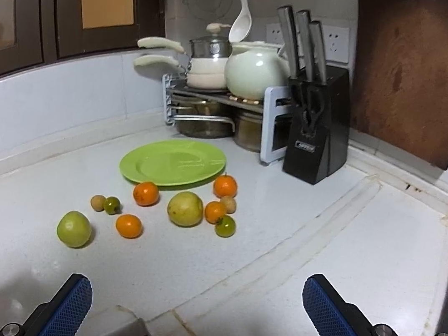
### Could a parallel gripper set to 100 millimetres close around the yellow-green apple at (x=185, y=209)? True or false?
True.

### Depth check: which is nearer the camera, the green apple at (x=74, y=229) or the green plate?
The green apple, by the look of it.

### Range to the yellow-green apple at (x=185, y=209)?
Maybe 350 millimetres.

